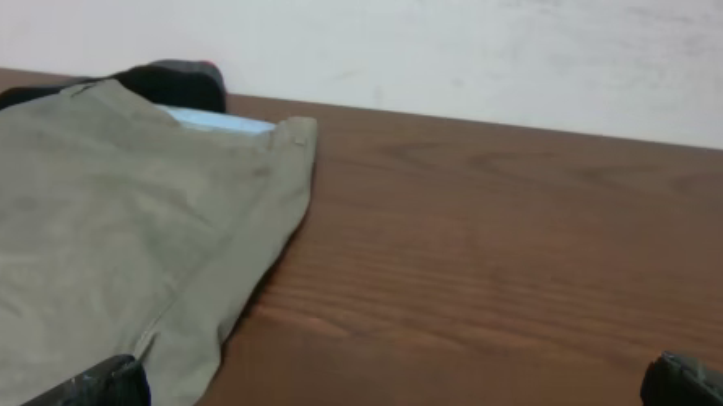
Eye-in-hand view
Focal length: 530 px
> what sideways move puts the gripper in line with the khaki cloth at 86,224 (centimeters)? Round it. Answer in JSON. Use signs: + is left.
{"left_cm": 19}
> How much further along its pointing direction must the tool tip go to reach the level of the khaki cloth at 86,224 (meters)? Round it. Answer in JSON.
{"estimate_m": 0.20}
